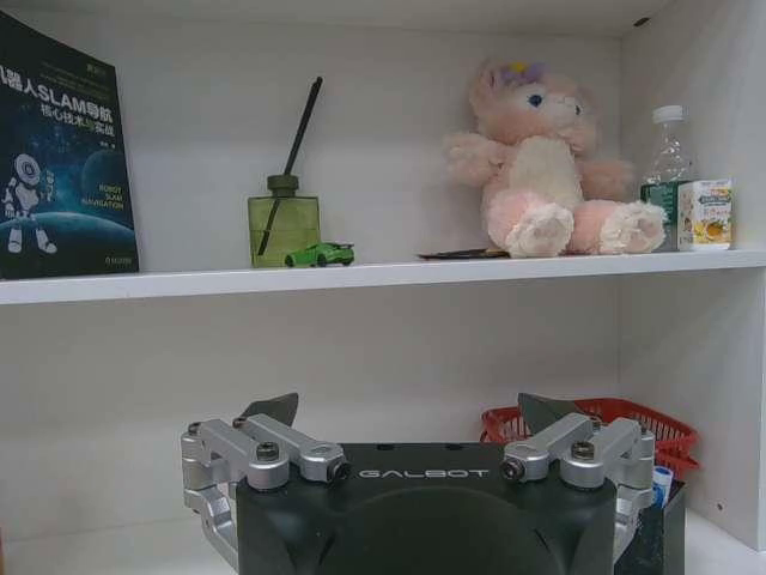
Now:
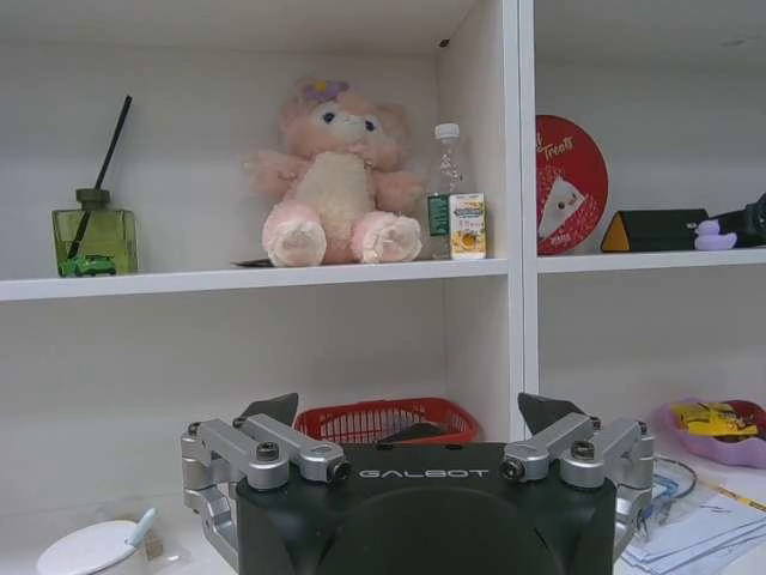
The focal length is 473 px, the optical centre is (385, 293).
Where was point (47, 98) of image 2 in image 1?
[235, 81]
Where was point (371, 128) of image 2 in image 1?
[578, 112]
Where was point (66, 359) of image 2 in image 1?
[245, 356]
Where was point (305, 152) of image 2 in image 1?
[509, 137]
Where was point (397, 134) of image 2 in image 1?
[595, 119]
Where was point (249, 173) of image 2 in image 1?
[458, 158]
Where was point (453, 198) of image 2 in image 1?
[697, 184]
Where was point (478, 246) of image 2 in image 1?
[723, 236]
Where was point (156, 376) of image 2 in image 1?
[334, 375]
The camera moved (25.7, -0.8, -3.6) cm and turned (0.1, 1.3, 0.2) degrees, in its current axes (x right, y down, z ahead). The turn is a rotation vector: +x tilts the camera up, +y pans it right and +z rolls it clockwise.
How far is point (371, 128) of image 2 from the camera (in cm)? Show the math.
In image 1: (578, 112)
Lens distortion: small
With the camera's turn undone = (578, 112) rotated by (-0.1, -1.3, -0.2) degrees = (565, 114)
Shift in x = 565 - 371 = 194 px
Pixels from centre = 565 - 385 = 180 px
Depth = (focal length * move right - pixels from centre * move ahead) / shift = (473 * 25.7 - 180 * (-3.6)) / 194 = (12156.1 - (-648)) / 194 = 12804.1 / 194 = 66.0 cm
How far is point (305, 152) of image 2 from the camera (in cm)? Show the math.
In image 1: (509, 137)
Lens distortion: small
With the camera's turn undone = (509, 137) rotated by (-0.1, -1.3, -0.2) degrees = (497, 138)
Shift in x = 497 - 305 = 192 px
Pixels from centre = 497 - 385 = 112 px
Depth = (focal length * move right - pixels from centre * move ahead) / shift = (473 * 25.7 - 112 * (-3.6)) / 192 = (12156.1 - (-403.2)) / 192 = 12559.3 / 192 = 65.4 cm
